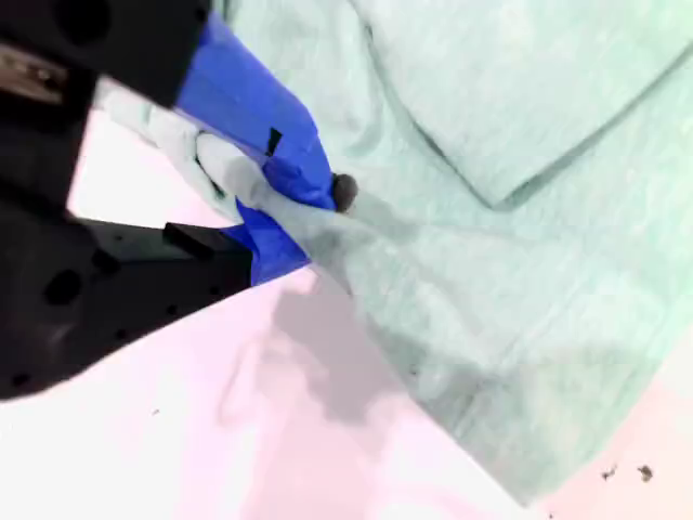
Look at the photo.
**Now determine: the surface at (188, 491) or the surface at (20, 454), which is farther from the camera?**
Looks like the surface at (20, 454).

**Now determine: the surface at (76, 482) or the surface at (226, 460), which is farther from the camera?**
Looks like the surface at (76, 482).

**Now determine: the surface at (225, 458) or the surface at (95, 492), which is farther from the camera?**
Looks like the surface at (95, 492).

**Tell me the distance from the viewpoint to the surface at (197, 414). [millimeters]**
About 169 mm.

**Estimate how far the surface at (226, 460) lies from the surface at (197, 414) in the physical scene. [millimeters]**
Best guess: 23 mm.

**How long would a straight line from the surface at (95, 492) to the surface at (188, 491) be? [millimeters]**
It's about 70 mm.

